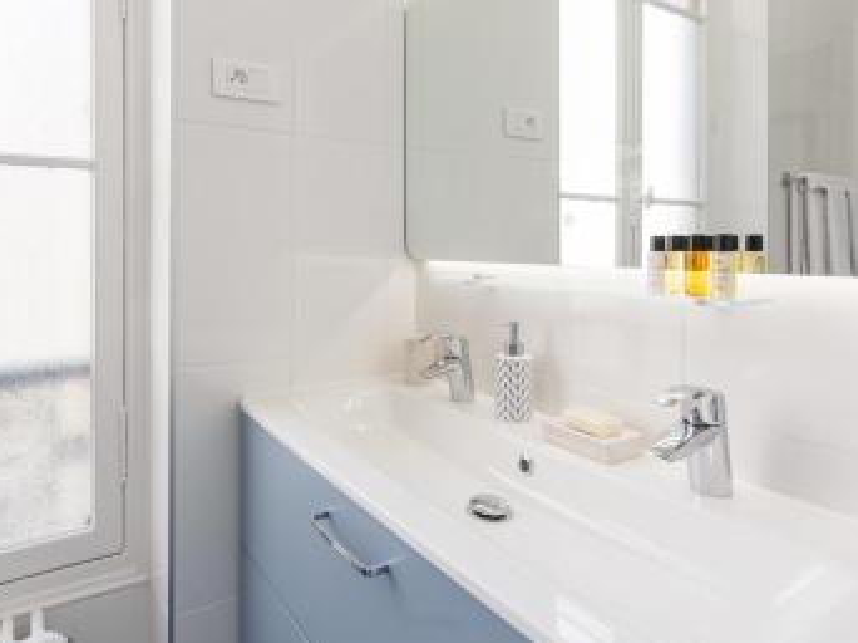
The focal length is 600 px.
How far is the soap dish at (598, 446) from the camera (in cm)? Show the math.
Endpoints: (544, 435), (647, 449)
True span ≈ 14.5 cm
Apparent span = √((647 - 544)² + (449 - 435)²) = 104 px
Distance = focal length × true span / apparent span = 600 × 14.5 / 104 = 83.7 cm
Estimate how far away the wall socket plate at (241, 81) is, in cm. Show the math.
Endpoints: (211, 77), (279, 85)
True span ≈ 12.9 cm
Apparent span = √((279 - 211)² + (85 - 77)²) = 68 px
Distance = focal length × true span / apparent span = 600 × 12.9 / 68 = 113.8 cm
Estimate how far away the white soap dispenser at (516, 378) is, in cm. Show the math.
Endpoints: (514, 320), (513, 423)
True span ≈ 17.5 cm
Apparent span = √((514 - 513)² + (423 - 320)²) = 103 px
Distance = focal length × true span / apparent span = 600 × 17.5 / 103 = 101.9 cm
